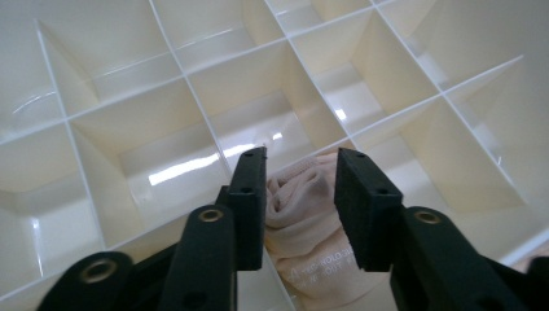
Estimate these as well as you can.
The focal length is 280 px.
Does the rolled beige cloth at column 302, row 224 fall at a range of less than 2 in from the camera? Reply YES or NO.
NO.
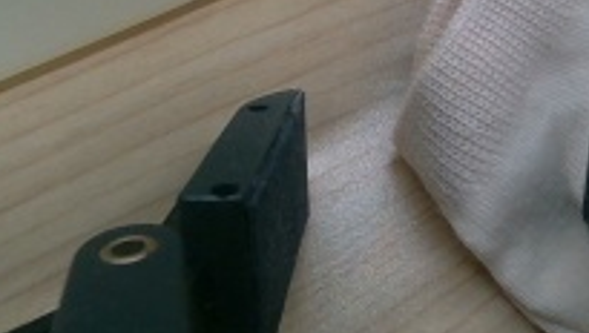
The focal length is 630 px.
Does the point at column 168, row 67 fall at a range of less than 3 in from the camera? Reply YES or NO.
NO.
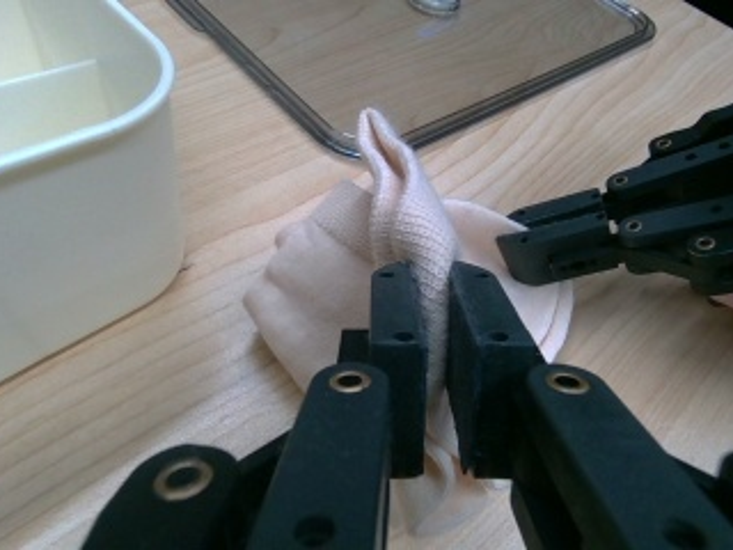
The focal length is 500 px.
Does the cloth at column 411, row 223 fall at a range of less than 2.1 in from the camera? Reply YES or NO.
NO.
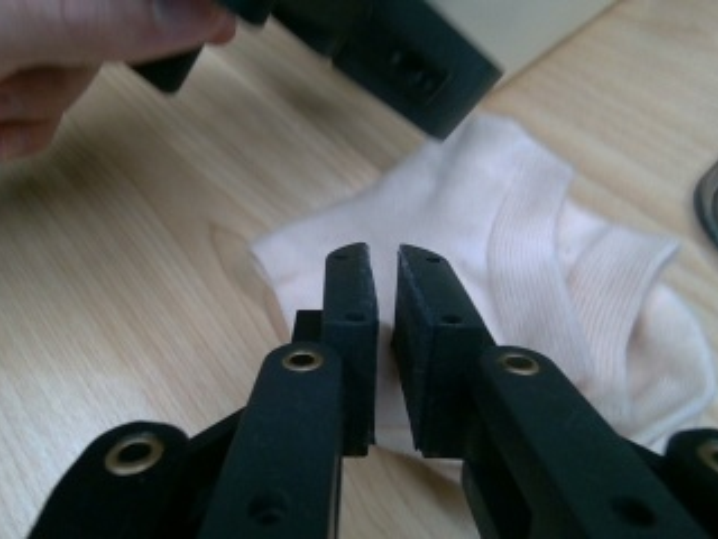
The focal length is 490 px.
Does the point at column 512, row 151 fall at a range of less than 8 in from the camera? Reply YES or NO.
YES.
